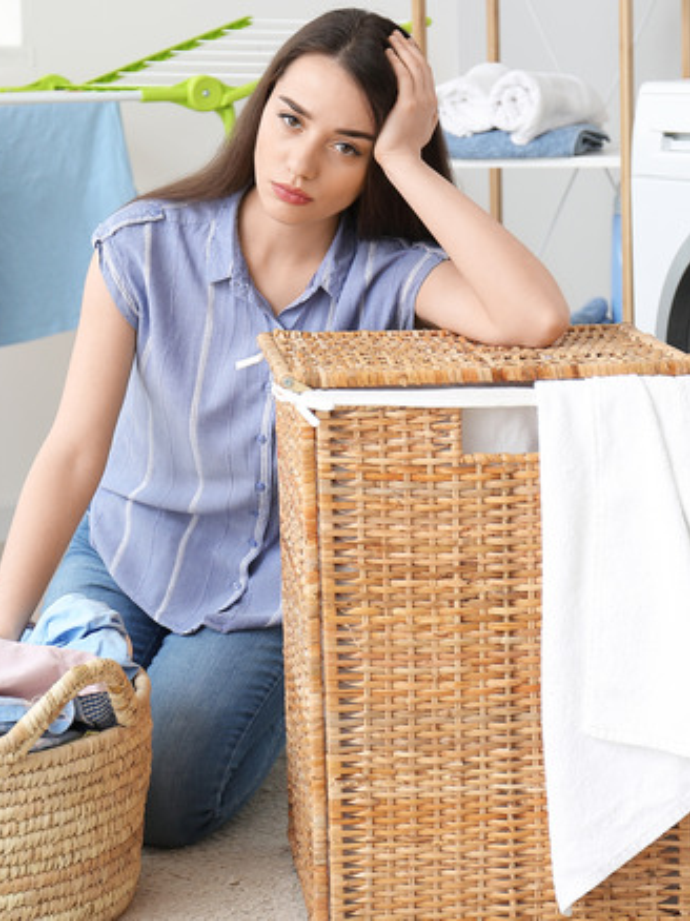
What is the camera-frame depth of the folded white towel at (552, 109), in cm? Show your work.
Edge pixels: (490, 122), (599, 98)
True size across the view ≈ 18.4 cm
Size in the image = √((599 − 490)² + (122 − 98)²) = 112 px
Focal length ≈ 1760 px
Distance from the camera = focal length × true size ÷ size in the image = 1760 × 18.4 ÷ 112 = 289.1 cm
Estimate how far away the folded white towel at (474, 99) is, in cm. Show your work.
Edge pixels: (506, 66), (447, 133)
True size across the view ≈ 15.2 cm
Size in the image = √((506 − 447)² + (133 − 66)²) = 89 px
Distance from the camera = focal length × true size ÷ size in the image = 1760 × 15.2 ÷ 89 = 300.6 cm
